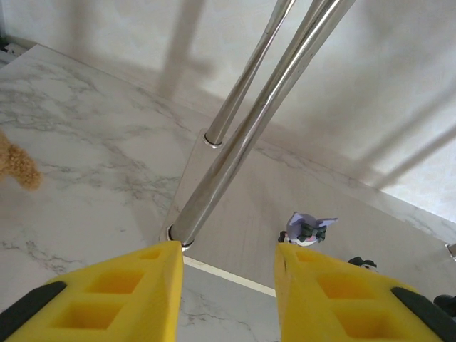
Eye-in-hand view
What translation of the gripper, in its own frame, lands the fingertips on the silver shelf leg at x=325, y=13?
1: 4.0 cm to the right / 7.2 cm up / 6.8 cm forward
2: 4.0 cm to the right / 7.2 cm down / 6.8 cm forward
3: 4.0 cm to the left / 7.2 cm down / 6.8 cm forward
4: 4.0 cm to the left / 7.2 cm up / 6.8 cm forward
1

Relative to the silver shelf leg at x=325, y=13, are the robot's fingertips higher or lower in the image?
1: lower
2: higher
1

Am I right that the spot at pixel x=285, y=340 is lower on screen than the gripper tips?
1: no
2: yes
2

